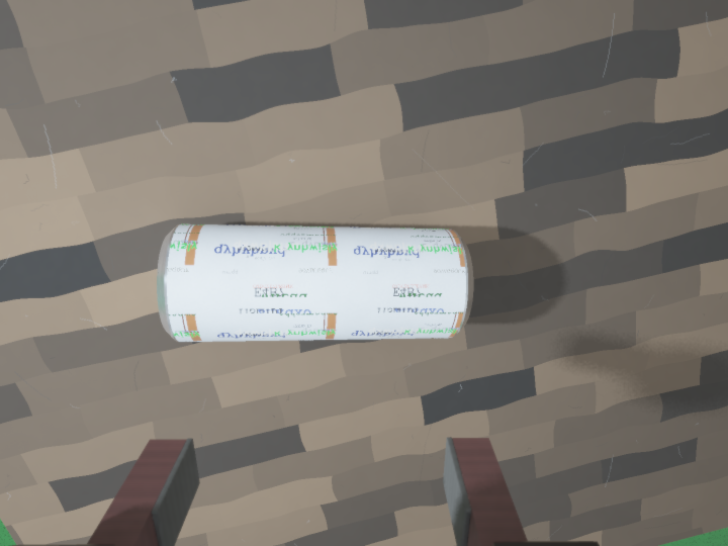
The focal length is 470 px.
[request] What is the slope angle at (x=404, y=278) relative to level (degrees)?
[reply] Around 25°
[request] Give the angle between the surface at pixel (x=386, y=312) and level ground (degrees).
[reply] Around 9°
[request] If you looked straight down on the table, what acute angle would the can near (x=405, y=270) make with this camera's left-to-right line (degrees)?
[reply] Around 3°
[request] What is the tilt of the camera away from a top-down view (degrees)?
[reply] Around 21°
